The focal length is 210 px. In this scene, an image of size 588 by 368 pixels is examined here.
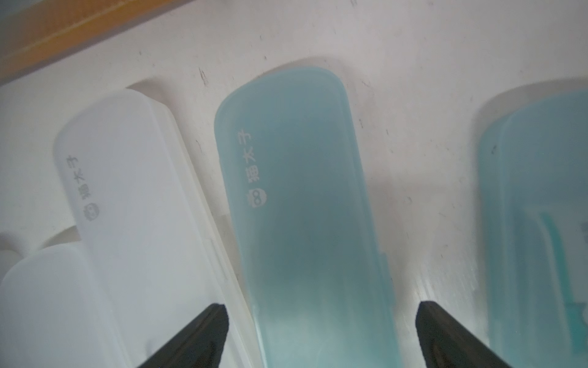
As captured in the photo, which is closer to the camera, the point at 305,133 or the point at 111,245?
the point at 305,133

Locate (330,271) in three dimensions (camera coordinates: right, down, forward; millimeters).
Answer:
(20, 44, 109)

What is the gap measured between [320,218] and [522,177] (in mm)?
101

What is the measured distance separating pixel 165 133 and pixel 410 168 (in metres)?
0.138

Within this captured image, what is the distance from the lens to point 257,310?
117 mm

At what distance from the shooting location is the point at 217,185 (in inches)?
5.00

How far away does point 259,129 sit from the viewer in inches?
4.47

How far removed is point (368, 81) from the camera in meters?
0.110

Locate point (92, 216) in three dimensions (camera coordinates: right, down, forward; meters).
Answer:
(-0.125, 0.019, 0.133)

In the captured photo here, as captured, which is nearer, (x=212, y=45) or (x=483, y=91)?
(x=483, y=91)

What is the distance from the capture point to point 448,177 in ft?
0.339

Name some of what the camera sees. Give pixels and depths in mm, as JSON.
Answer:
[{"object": "blue case", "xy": [296, 191], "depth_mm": 111}]

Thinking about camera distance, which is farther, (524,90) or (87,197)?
(87,197)

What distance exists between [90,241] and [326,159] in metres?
0.155

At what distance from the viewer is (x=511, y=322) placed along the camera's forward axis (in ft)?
0.326

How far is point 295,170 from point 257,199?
0.026 metres

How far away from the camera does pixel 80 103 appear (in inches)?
5.62

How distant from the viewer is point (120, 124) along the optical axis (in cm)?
12.6
